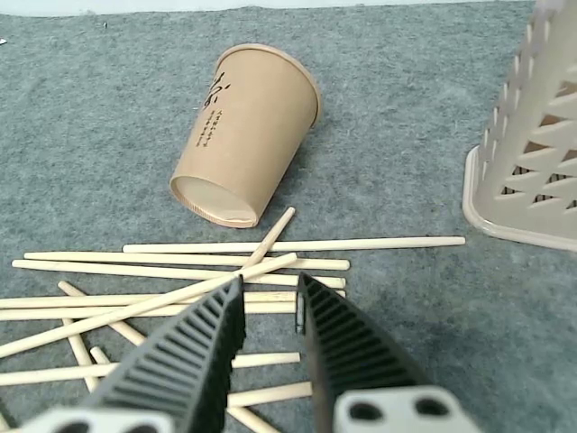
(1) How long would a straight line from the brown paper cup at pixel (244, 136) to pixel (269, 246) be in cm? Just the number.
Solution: 5.9
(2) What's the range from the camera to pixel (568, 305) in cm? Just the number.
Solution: 19.0
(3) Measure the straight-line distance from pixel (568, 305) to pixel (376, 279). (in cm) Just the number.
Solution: 8.8
